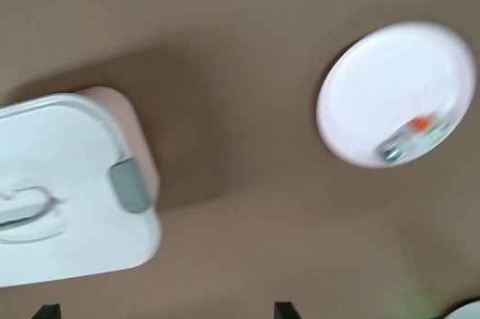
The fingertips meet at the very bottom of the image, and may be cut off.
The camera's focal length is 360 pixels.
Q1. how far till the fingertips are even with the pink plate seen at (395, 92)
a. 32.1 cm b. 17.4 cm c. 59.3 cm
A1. a

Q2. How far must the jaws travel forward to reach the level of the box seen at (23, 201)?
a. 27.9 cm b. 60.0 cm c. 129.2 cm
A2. a

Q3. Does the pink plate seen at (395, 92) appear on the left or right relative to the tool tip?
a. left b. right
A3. b

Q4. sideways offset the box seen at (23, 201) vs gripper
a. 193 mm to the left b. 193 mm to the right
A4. a

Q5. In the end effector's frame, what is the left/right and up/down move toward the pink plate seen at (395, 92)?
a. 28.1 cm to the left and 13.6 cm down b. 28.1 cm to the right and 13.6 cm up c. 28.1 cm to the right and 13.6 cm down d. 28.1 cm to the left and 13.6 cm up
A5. b

